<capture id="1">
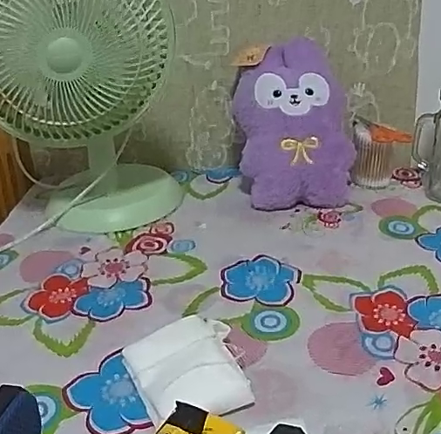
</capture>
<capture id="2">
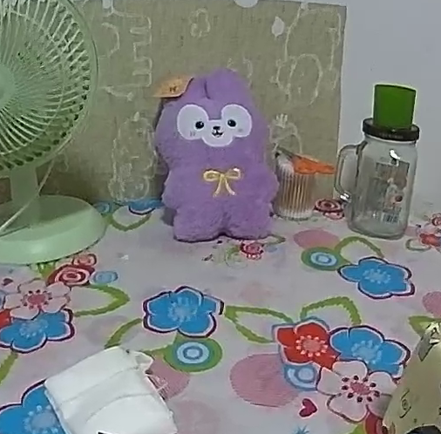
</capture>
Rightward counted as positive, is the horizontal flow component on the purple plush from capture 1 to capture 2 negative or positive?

negative

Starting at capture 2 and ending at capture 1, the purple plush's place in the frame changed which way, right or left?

right

